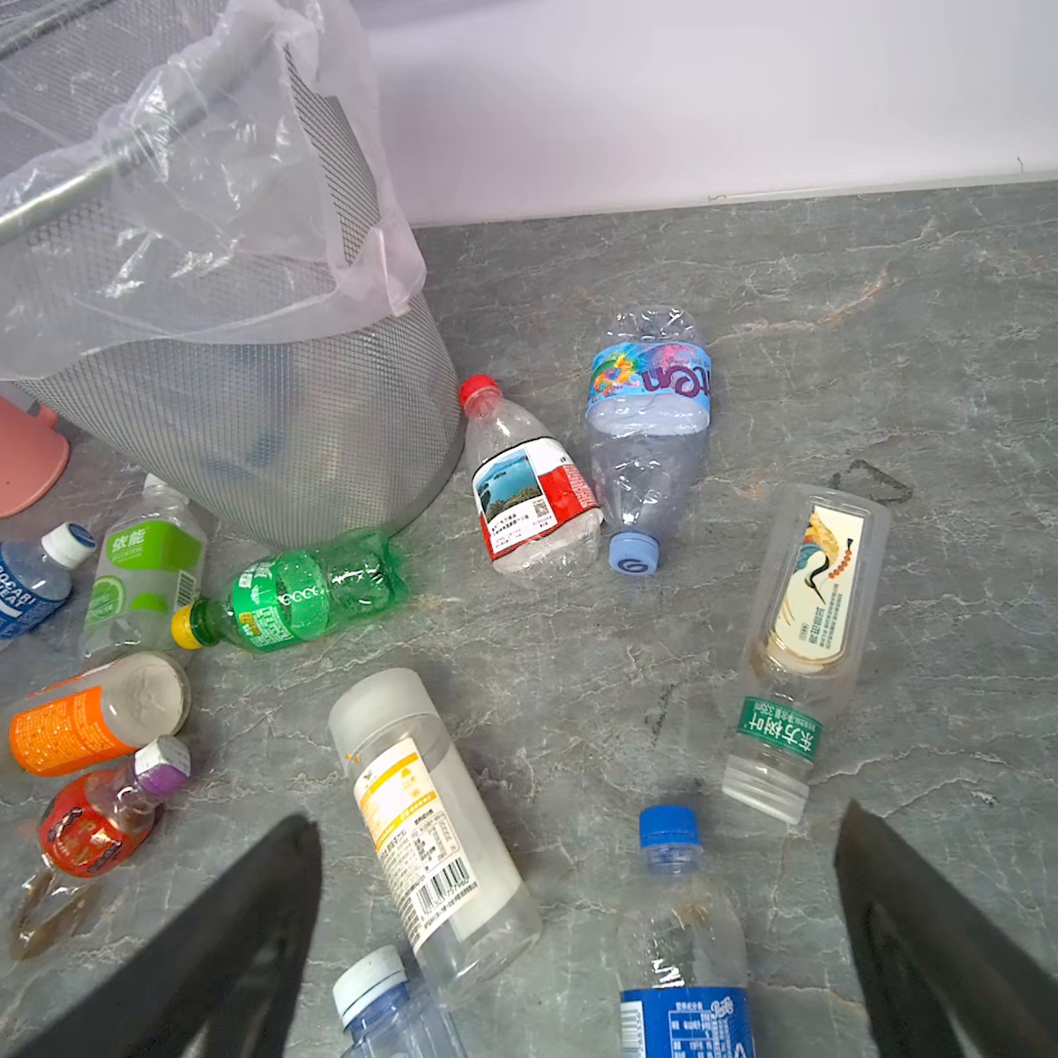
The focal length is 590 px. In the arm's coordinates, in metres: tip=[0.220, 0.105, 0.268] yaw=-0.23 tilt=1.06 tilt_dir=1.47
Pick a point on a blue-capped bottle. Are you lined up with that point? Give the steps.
Blue-capped bottle: at (677, 935)
Going straight down, the gripper lands at: (682, 907)
Gap right in the picture ≈ -0.003 m
Gap up in the picture ≈ -0.010 m
Picture right, in the arm's axes = (cos(yaw), sin(yaw)) = (cos(-0.23), sin(-0.23)) = (0.974, -0.228)
Picture up, in the arm's axes = (-sin(yaw), cos(yaw)) = (0.228, 0.974)
Move = gap right × picture right + gap up × picture up = -0.003 × (0.974, -0.228) + (-0.010) × (0.228, 0.974) = (-0.005, -0.009) m
New position = tip + move = (0.220, 0.105) + (-0.005, -0.009) = (0.215, 0.096) m
Distance to move = √((-0.005)² + (-0.009)²) = 0.010 m
Lined up (within 0.02 m)? 0.010 < 0.02, so yes
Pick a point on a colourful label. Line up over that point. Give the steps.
Colourful label: at (677, 1023)
Going straight down, the gripper lands at: (682, 907)
Gap right in the picture ≈ -0.004 m
Gap up in the picture ≈ -0.038 m
Picture right, in the arm's axes = (cos(yaw), sin(yaw)) = (cos(-0.23), sin(-0.23)) = (0.974, -0.228)
Picture up, in the arm's axes = (-sin(yaw), cos(yaw)) = (0.228, 0.974)
Move = gap right × picture right + gap up × picture up = -0.004 × (0.974, -0.228) + (-0.038) × (0.228, 0.974) = (-0.013, -0.036) m
New position = tip + move = (0.220, 0.105) + (-0.013, -0.036) = (0.207, 0.069) m
Distance to move = √((-0.013)² + (-0.036)²) = 0.038 m
Lined up to begin with (within 0.02 m)? 0.038 ≥ 0.02, so no
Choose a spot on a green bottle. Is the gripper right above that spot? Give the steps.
Green bottle: at (295, 597)
Going straight down, the gripper lands at: (682, 907)
Gap right in the picture ≈ -0.237 m
Gap up in the picture ≈ 0.160 m
Picture right, in the arm's axes = (cos(yaw), sin(yaw)) = (cos(-0.23), sin(-0.23)) = (0.974, -0.228)
Picture up, in the arm's axes = (-sin(yaw), cos(yaw)) = (0.228, 0.974)
Move = gap right × picture right + gap up × picture up = -0.237 × (0.974, -0.228) + 0.160 × (0.228, 0.974) = (-0.194, 0.210) m
New position = tip + move = (0.220, 0.105) + (-0.194, 0.210) = (0.026, 0.315) m
Distance to move = √((-0.194)² + 0.210²) = 0.286 m
Lined up (within 0.02 m)? 0.286 ≥ 0.02, so no
